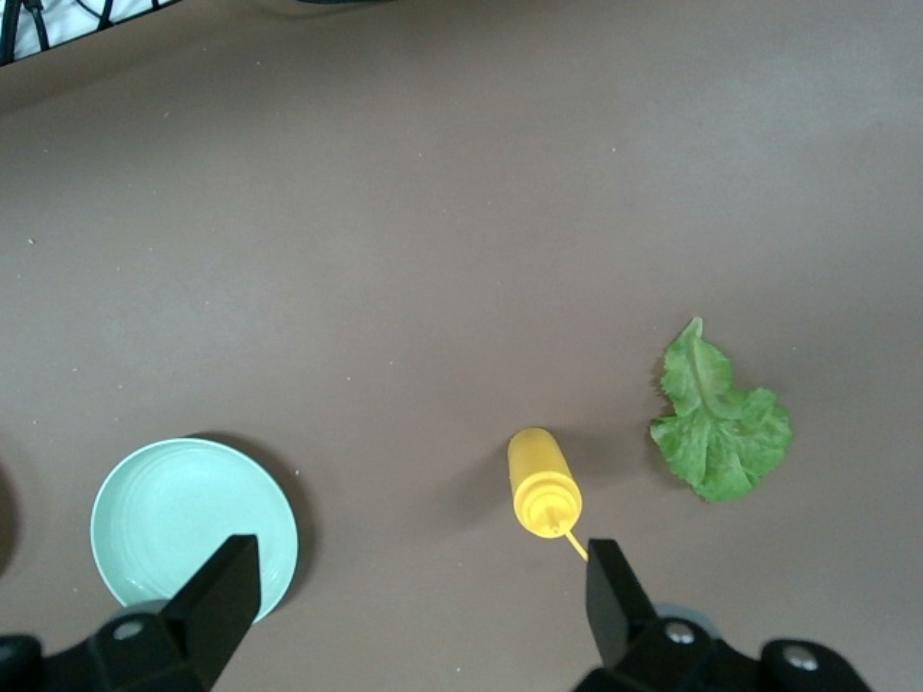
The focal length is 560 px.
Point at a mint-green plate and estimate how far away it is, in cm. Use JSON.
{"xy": [193, 524], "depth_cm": 53.9}
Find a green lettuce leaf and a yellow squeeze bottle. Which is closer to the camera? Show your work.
Green lettuce leaf: pixel (717, 426), depth ≈ 50.9 cm
Yellow squeeze bottle: pixel (545, 483), depth ≈ 38.8 cm
Comparison: 38.8 < 50.9
Closer: yellow squeeze bottle
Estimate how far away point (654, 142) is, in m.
0.490
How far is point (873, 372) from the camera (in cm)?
50.8
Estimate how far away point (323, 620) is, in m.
0.554
